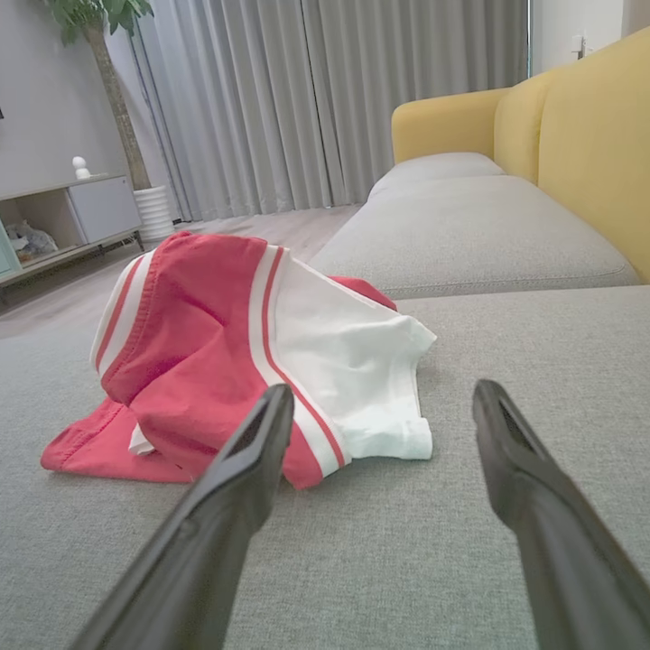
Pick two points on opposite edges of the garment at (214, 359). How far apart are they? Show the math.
True size ≈ 20.2 cm
Edges: (91, 352), (415, 371)
Size in pixels = √((415 - 91)² + (371 - 352)²) = 325 px
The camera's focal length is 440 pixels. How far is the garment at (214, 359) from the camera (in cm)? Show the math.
Depth = focal length · true size / size in pixels = 440 · 20.2 / 325 = 27.3 cm
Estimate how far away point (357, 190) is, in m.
3.66
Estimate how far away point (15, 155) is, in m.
2.44
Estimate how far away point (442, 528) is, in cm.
21.5
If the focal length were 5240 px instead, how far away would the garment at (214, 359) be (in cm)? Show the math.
Depth = focal length · true size / size in pixels = 5240 · 20.2 / 325 = 325.7 cm
